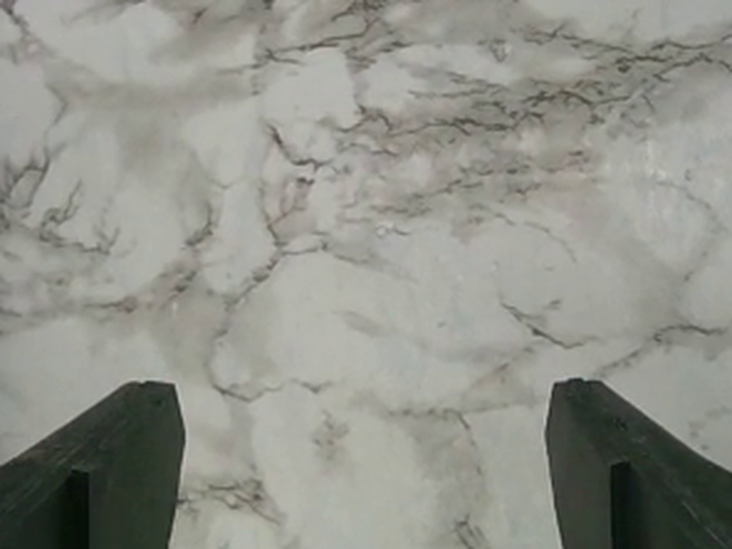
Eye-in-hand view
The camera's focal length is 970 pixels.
<question>So how far away from us is the spot at pixel (x=661, y=488) in this picture? Answer in centimetres.</question>
<answer>approximately 9.5 cm</answer>
<question>How far away from the viewer does the spot at pixel (x=387, y=28) sit? Answer in centimetres.</question>
<answer>approximately 32.3 cm</answer>
<question>What's the depth to the spot at pixel (x=191, y=451)? Answer in centimetres.</question>
<answer>approximately 37.5 cm</answer>
<question>Guess how far the spot at pixel (x=391, y=280) is from the lens. Answer in centimetres.</question>
<answer>approximately 32.1 cm</answer>
<question>Of the spot at pixel (x=344, y=105) and the spot at pixel (x=40, y=431), which lies nearer to the camera?</question>
<answer>the spot at pixel (x=344, y=105)</answer>
<question>need distance the spot at pixel (x=661, y=488) to the spot at pixel (x=344, y=105)
Answer in centimetres.</question>
<answer>approximately 25.3 cm</answer>
